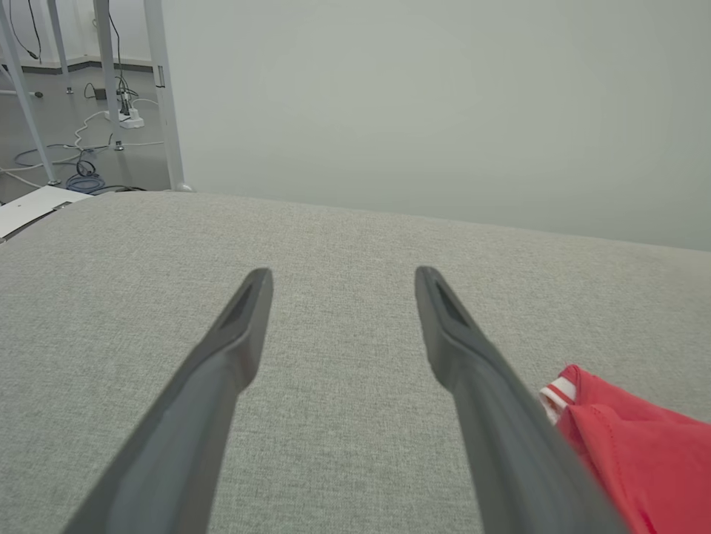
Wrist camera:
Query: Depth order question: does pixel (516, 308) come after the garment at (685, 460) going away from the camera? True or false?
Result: true
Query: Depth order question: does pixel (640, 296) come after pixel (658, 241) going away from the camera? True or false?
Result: false
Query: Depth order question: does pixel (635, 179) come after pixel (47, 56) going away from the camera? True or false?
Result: false
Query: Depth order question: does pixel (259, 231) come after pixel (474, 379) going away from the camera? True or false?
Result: true
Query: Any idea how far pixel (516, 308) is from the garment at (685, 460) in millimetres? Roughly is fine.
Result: 143
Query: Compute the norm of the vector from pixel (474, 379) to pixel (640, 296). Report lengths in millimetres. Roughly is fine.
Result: 379
